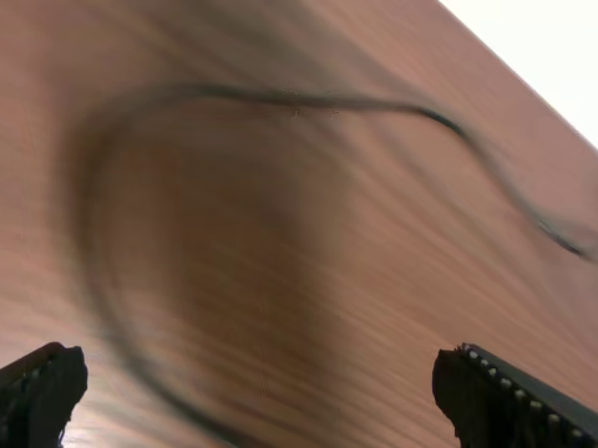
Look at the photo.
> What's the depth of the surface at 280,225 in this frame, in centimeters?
22.8 centimeters
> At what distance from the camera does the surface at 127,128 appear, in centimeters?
19.7 centimeters
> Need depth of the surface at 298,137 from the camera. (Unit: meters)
0.238 meters
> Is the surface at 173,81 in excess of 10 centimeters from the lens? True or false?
true
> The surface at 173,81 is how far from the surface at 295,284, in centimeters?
12.9 centimeters
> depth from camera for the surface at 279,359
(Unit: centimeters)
22.1 centimeters
